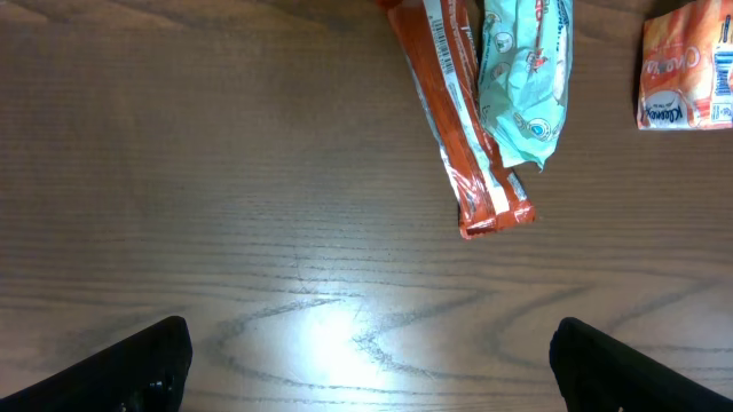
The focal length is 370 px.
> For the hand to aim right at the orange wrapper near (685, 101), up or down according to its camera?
Up
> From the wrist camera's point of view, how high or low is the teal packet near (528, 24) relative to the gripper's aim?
Up by 7.3 cm
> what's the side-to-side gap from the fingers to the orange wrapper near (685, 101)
Right by 20.1 cm
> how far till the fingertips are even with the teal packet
15.8 cm
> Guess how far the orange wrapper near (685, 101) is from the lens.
23.3 cm
